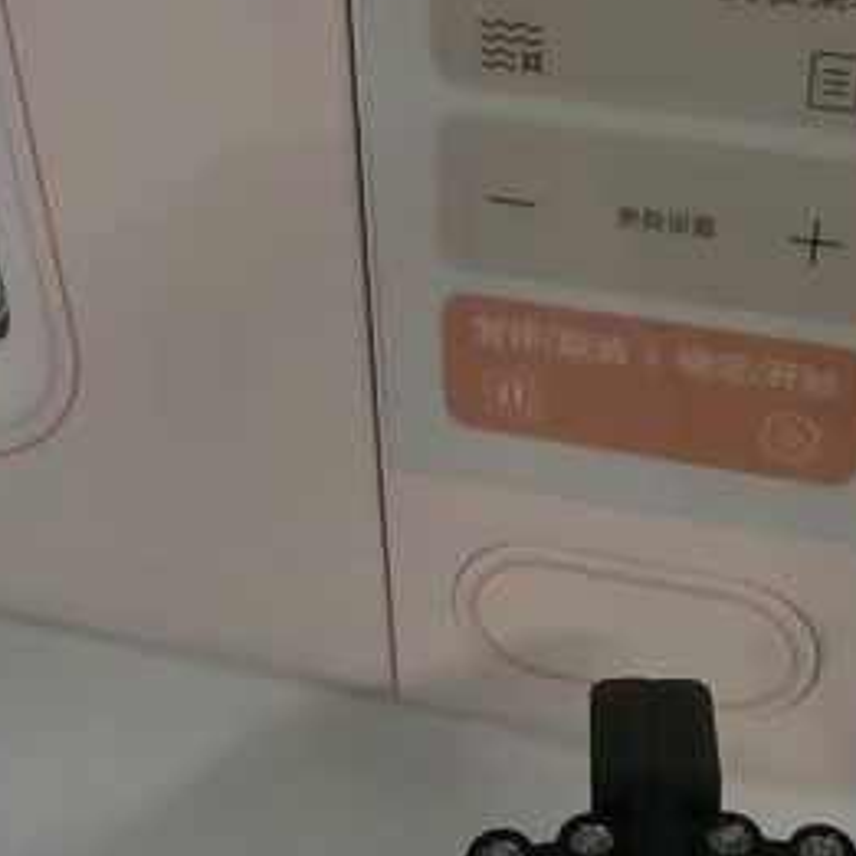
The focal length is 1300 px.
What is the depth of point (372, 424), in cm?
19.6
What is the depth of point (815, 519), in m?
0.185
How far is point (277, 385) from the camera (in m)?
0.197
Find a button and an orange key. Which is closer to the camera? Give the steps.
Button: pixel (641, 631), depth ≈ 20.5 cm
Orange key: pixel (654, 395), depth ≈ 18.0 cm
Compare the depths: 18.0 < 20.5
Answer: orange key
